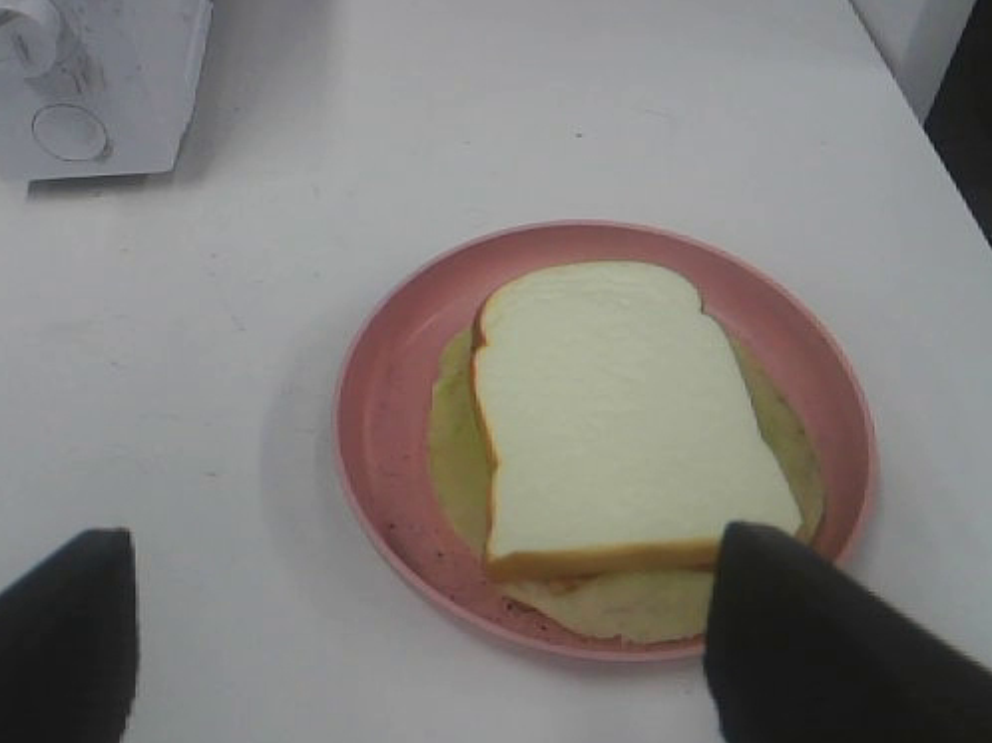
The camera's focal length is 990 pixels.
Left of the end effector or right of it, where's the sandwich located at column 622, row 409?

right

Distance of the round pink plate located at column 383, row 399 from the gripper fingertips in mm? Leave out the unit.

311

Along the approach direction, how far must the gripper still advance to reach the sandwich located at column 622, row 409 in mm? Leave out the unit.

236

